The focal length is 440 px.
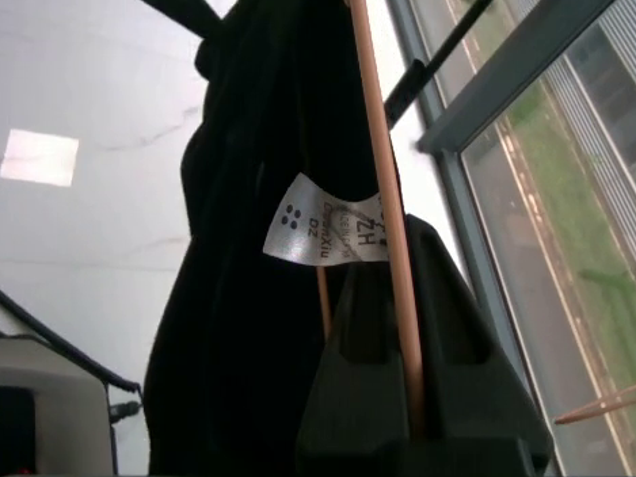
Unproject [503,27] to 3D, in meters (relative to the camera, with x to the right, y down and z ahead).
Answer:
(0.688, -0.781, 1.561)

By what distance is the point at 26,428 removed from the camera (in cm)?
77.9

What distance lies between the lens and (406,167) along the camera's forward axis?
169.7 centimetres

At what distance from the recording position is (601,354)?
1193 millimetres

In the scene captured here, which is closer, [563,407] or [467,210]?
[563,407]

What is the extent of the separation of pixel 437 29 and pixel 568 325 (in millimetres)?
1395

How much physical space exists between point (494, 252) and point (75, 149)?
1374 millimetres

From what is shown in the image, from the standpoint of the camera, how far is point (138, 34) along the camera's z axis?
4.903 feet

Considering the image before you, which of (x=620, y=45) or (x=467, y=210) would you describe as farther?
(x=467, y=210)

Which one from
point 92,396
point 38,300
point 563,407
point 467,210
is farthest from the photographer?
point 467,210

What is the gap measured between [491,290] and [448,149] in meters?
0.625

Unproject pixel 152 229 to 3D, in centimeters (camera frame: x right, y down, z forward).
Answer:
(-43.7, -2.3, 121.4)

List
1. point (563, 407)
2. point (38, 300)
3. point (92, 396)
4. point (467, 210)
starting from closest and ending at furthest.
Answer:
point (92, 396)
point (38, 300)
point (563, 407)
point (467, 210)

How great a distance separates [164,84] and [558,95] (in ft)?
4.143

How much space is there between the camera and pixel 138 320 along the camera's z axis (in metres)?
1.097

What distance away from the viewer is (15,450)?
76.5cm

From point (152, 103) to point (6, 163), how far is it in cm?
42.7

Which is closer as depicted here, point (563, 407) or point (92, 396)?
point (92, 396)

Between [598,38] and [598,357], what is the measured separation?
0.941 m

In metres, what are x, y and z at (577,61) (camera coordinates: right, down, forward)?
(0.803, -0.550, 1.284)

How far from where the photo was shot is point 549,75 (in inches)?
54.25

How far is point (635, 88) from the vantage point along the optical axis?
1.116m

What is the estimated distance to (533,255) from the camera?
1413 mm
